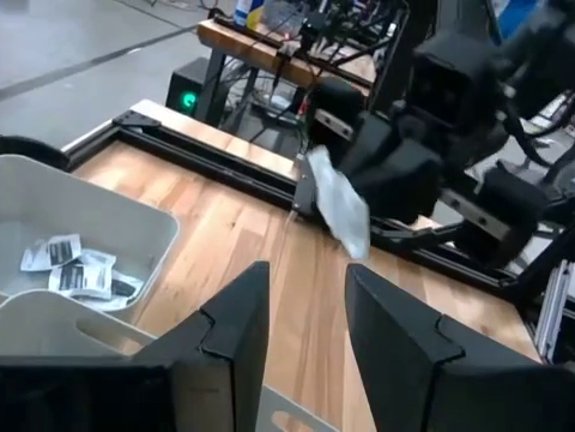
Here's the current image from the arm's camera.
Please report the distance between the lens and the spot at pixel column 0, row 108. 200.2 cm
What depth does the camera see the spot at pixel column 572, row 24 at? 26.0 cm
So how far away from us is the spot at pixel column 212, row 205 in this picture? 58.0 cm
How far off is the spot at pixel column 288, row 214 from whoever took this picture? 64.0 cm
How far from the camera would you say the spot at pixel column 407, row 210 is? 27.3 cm
Identify whichever of the spot at pixel column 14, row 378 and the spot at pixel column 238, row 333 lies farther from the camera. the spot at pixel column 238, row 333
How far does the spot at pixel column 14, row 378 sit from the spot at pixel column 572, row 24? 34.1 cm
